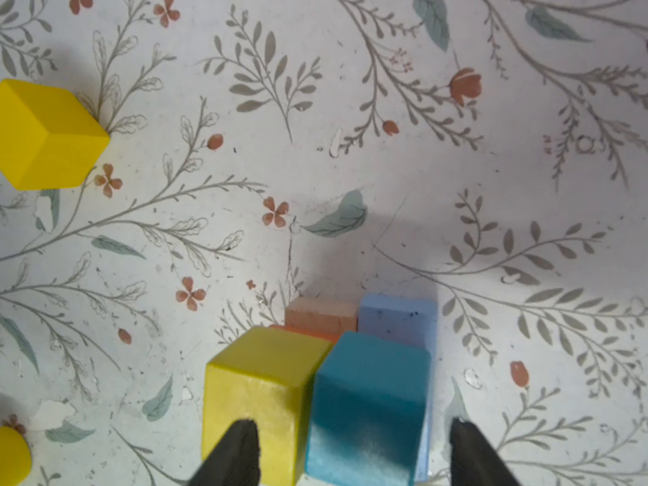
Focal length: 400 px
**Question:** Pushing the yellow block seen at [259, 376] away from the light blue block seen at [371, 381]: left or right, camera view?
**Answer:** left

**Question:** Suppose the camera faces due south. Is the yellow block seen at [259, 376] on the east or west side of the light blue block seen at [371, 381]?
**Answer:** east

